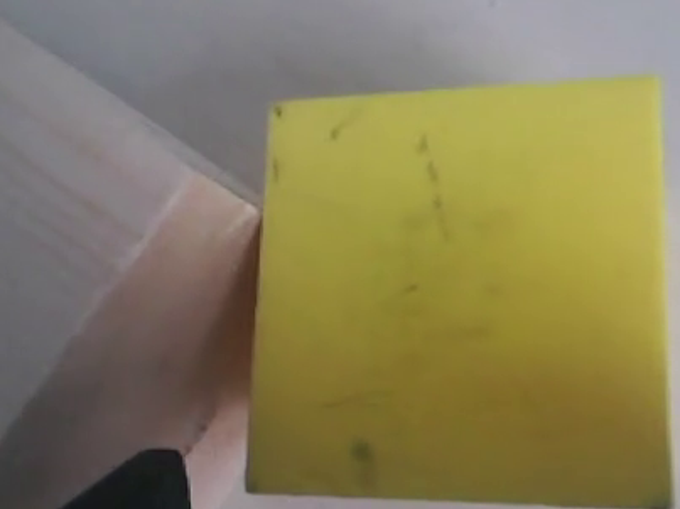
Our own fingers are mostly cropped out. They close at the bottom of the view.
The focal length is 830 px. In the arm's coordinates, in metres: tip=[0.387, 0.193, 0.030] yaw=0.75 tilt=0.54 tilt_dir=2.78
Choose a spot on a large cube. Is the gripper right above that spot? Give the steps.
Large cube: at (31, 240)
Going straight down, the gripper lands at: (460, 507)
Error right in the picture ~ -0.055 m
Error up in the picture ~ 0.036 m
Picture right, in the arm's axes = (cos(yaw), sin(yaw)) = (cos(0.75), sin(0.75)) = (0.732, 0.682)
Picture up, in the arm's axes = (-sin(yaw), cos(yaw)) = (-0.682, 0.732)
Move = error right * picture right + error up * picture up = -0.055 * (0.732, 0.682) + 0.036 * (-0.682, 0.732) = (-0.065, -0.011) m
Target = tip + move = (0.387, 0.193) + (-0.065, -0.011) = (0.322, 0.182) m
Length of the move = sqrt((-0.065)**2 + (-0.011)**2) = 0.066 m
Lined up (within 0.02 m)? 0.066 >= 0.02, so no
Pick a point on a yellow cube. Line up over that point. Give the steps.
Yellow cube: at (461, 290)
Going straight down, the gripper lands at: (460, 507)
Error right in the picture ~ 0.001 m
Error up in the picture ~ 0.030 m
Picture right, in the arm's axes = (cos(yaw), sin(yaw)) = (cos(0.75), sin(0.75)) = (0.732, 0.682)
Picture up, in the arm's axes = (-sin(yaw), cos(yaw)) = (-0.682, 0.732)
Move = error right * picture right + error up * picture up = 0.001 * (0.732, 0.682) + 0.030 * (-0.682, 0.732) = (-0.020, 0.023) m
Target = tip + move = (0.387, 0.193) + (-0.020, 0.023) = (0.367, 0.216) m
Length of the move = sqrt((-0.020)**2 + 0.023**2) = 0.030 m
Lined up already (within 0.02 m)? 0.030 >= 0.02, so no
